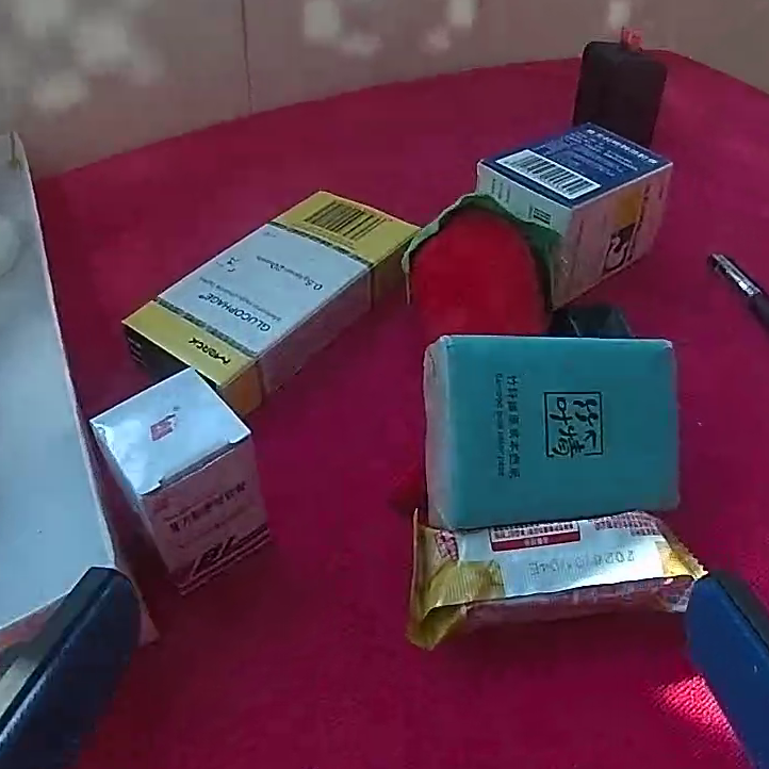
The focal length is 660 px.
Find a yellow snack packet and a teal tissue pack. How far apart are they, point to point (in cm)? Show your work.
Yellow snack packet: at (471, 579), depth: about 15.9 cm
Teal tissue pack: at (536, 425), depth: about 17.1 cm
Difference across the image: about 4.2 cm
Depth difference = 17.1 - 15.9 = 1.2 cm
Distance = sqrt(difference across the image^2 + depth difference^2) = sqrt(4.2^2 + 1.2^2) = 4.4 cm
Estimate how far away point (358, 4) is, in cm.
40.4
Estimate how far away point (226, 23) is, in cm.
36.3
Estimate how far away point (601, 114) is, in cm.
37.1
